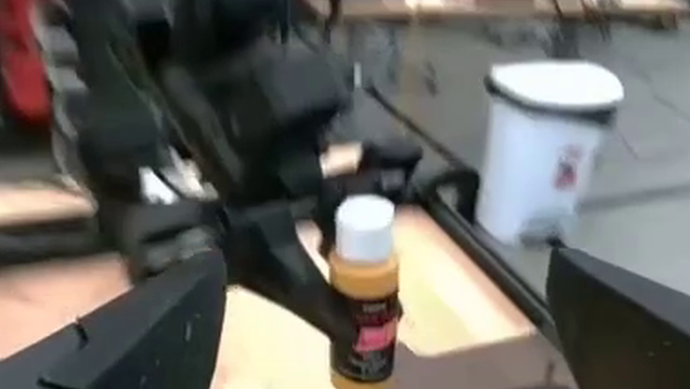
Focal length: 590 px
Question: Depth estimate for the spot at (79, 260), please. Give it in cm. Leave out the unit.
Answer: 61.2

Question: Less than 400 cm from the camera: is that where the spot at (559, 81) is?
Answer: yes

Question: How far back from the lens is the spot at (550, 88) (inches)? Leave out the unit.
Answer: 78.2

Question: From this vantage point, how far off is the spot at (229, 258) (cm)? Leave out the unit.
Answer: 29.8

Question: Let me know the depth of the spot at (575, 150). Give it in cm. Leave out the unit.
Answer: 205.4

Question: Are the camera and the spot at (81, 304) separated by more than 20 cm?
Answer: yes

